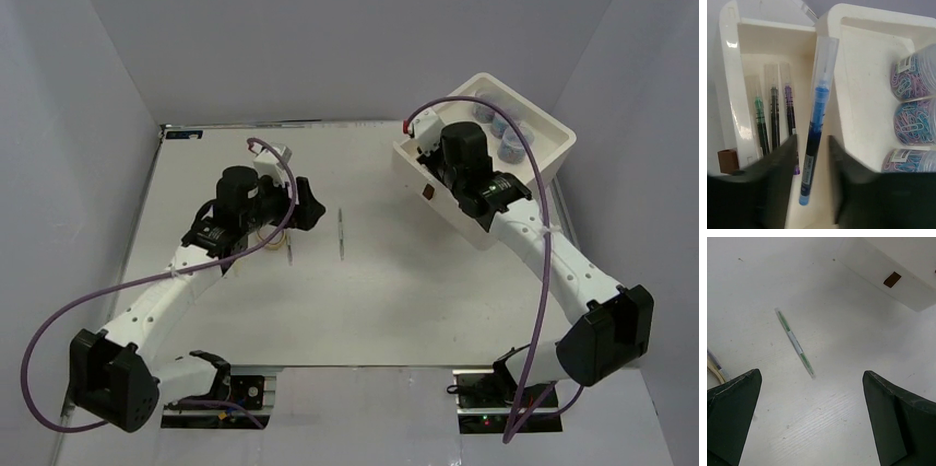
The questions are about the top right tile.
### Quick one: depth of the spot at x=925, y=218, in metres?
0.03 metres.

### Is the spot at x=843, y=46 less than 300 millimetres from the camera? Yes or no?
Yes.

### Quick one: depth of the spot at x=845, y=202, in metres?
0.08 metres.

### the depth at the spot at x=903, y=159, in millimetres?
206 millimetres.

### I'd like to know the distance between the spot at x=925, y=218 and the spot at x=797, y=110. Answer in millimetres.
220 millimetres.

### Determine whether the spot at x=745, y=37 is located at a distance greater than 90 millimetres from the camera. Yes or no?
Yes.

